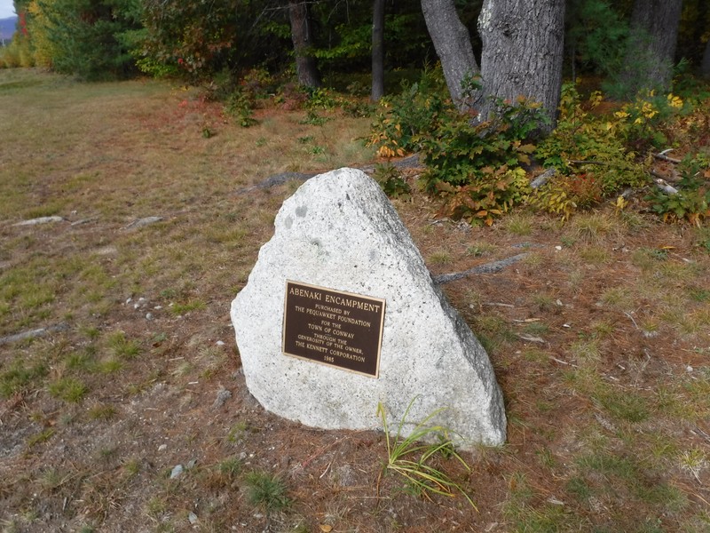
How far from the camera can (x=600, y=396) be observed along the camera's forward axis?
3.09m

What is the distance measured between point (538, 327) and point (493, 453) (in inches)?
51.2

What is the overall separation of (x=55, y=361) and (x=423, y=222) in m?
3.89

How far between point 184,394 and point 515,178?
13.7 ft

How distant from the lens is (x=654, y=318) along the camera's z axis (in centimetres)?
377

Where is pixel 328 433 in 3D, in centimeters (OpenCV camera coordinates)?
(-16, 101, 304)

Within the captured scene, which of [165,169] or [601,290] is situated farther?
[165,169]

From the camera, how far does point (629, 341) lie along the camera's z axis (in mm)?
3562

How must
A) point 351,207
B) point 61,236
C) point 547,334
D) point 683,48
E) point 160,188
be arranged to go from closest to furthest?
point 351,207 < point 547,334 < point 61,236 < point 160,188 < point 683,48

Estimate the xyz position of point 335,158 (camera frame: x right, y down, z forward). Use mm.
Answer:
(-322, -1820, 8414)

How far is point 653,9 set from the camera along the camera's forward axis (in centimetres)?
870

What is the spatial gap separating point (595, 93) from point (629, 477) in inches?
291

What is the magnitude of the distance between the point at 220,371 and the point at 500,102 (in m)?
4.27

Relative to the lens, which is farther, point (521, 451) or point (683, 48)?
point (683, 48)

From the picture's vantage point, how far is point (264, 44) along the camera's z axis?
15.9 m

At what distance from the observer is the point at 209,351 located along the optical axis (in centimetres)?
382

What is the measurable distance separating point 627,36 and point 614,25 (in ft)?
1.03

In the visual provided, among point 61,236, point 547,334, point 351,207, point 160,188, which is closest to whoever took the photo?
point 351,207

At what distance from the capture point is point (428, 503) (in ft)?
8.43

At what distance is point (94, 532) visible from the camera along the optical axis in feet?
8.45

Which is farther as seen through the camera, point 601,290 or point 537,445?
point 601,290

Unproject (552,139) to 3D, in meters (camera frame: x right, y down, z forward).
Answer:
(2.36, -1.51, 5.96)

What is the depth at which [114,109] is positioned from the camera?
1451 cm
